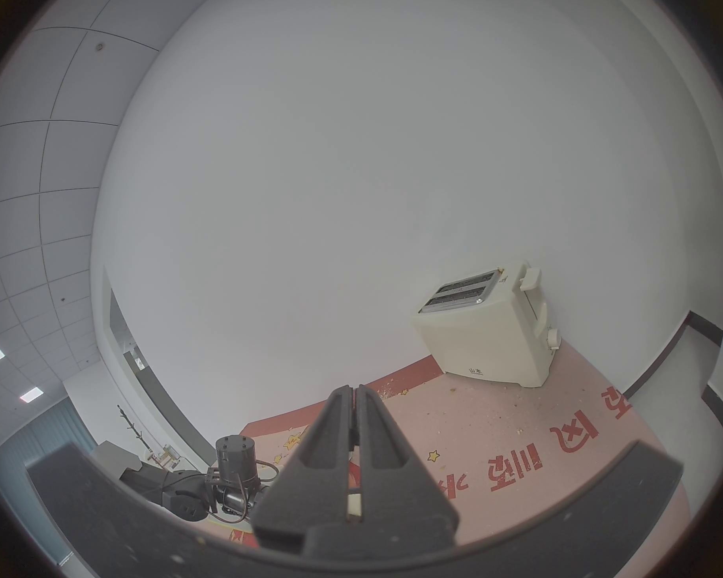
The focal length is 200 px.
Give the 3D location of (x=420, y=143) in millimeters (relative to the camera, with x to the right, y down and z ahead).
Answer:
(129, -312, 369)

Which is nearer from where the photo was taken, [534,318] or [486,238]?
[534,318]

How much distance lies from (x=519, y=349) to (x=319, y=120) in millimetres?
597

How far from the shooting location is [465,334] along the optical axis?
0.961ft

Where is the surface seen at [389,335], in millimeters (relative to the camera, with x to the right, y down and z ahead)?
(70, 117, 510)

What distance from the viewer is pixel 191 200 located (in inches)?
21.15

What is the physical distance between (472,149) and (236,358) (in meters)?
0.961

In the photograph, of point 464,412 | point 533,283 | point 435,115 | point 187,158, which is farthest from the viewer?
point 187,158

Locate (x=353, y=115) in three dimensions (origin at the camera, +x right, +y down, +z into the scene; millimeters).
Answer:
(-16, -395, 376)

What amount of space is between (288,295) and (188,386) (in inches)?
40.36

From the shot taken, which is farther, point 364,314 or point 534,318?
point 364,314

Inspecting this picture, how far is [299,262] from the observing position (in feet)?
1.673

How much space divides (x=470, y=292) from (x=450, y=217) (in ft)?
0.606

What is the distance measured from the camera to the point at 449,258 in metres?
0.426

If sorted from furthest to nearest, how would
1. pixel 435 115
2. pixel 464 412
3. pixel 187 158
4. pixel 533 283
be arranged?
pixel 187 158 → pixel 435 115 → pixel 464 412 → pixel 533 283

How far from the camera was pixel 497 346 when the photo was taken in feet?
0.830

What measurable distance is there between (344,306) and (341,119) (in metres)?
0.456

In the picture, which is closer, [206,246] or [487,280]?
[487,280]

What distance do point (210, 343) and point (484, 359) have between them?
0.916m

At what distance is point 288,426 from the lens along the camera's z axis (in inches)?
23.17

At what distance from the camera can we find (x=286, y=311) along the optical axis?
22.01 inches

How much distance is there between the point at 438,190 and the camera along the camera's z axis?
39.2 cm

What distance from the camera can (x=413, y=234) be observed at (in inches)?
16.98
